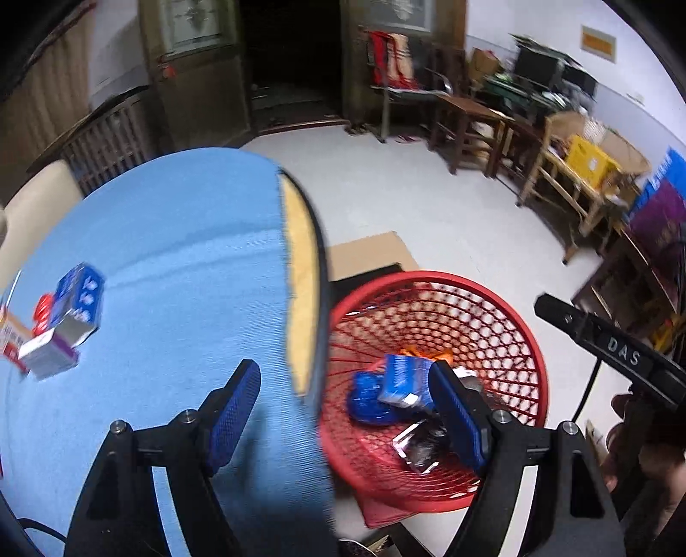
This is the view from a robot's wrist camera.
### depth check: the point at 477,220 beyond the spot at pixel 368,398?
yes

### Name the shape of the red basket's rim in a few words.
Round, like a circle

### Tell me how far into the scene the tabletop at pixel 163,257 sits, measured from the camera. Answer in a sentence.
The estimated depth of the tabletop at pixel 163,257 from the camera is 24.0 cm.

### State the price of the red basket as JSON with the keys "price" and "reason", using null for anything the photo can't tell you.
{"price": null, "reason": "The photo doesn't show what the basket cost."}

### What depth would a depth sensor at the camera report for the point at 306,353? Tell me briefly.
The scene depth at the point at 306,353 is 17.5 cm.

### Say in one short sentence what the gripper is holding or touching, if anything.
The gripper's jaws are open and don't appear to be holding anything.

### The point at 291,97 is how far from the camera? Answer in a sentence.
The range from the camera to the point at 291,97 is 261.9 cm.

